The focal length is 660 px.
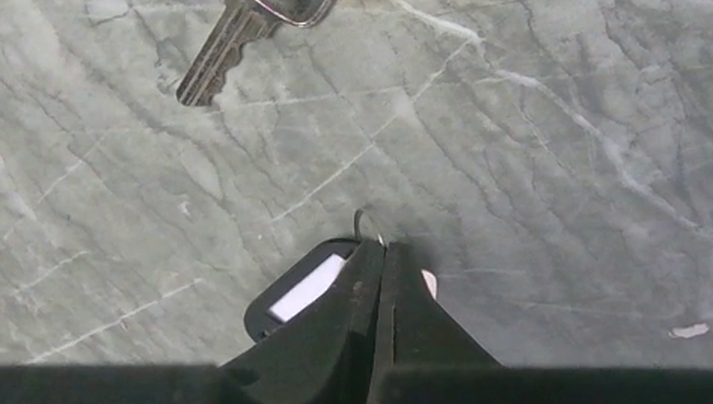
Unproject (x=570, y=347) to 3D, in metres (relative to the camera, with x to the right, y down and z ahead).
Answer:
(0.053, 0.036, 0.158)

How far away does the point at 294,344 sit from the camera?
8.8 cm

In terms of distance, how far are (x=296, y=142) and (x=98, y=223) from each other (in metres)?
0.068

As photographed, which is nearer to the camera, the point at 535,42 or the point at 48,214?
the point at 535,42

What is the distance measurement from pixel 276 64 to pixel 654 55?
3.08 inches

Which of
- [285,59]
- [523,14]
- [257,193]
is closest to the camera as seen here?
[523,14]

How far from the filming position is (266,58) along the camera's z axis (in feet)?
0.473

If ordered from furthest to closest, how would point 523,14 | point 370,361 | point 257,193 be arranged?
point 257,193 > point 523,14 > point 370,361

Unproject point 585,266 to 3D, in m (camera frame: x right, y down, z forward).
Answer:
(0.052, 0.015, 0.146)

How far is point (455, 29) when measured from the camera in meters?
0.128

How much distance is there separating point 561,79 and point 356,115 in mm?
45

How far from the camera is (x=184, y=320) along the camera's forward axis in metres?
0.194

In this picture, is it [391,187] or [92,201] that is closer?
[391,187]

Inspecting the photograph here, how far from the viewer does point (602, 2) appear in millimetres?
117

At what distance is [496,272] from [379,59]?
57mm

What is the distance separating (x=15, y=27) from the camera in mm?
160

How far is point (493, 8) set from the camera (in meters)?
0.124

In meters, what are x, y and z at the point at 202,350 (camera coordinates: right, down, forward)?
(-0.045, 0.043, 0.198)

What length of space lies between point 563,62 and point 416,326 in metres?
0.064

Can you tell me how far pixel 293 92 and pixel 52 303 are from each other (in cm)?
11.4

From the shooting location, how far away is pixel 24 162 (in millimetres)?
182

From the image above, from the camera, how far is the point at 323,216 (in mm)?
161

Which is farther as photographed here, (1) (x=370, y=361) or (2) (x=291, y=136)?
(2) (x=291, y=136)
